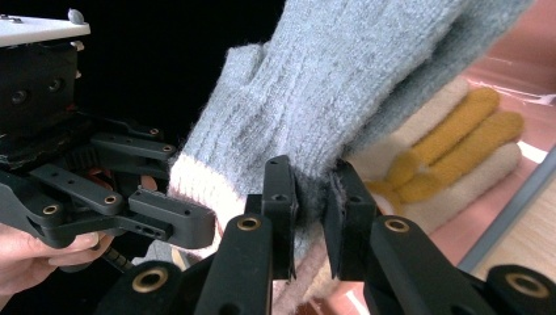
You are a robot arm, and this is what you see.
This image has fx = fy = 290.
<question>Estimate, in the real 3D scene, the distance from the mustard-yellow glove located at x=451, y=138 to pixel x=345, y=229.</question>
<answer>about 155 mm</answer>
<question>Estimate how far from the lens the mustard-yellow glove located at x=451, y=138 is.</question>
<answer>about 189 mm</answer>
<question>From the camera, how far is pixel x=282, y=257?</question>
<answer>about 76 mm</answer>
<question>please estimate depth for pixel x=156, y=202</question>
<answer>about 135 mm</answer>
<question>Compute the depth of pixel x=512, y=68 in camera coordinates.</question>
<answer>about 198 mm</answer>
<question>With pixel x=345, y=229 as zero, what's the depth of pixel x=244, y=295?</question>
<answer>about -26 mm</answer>
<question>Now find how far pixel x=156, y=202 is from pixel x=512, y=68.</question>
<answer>about 246 mm</answer>
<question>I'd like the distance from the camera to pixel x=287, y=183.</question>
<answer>about 84 mm</answer>
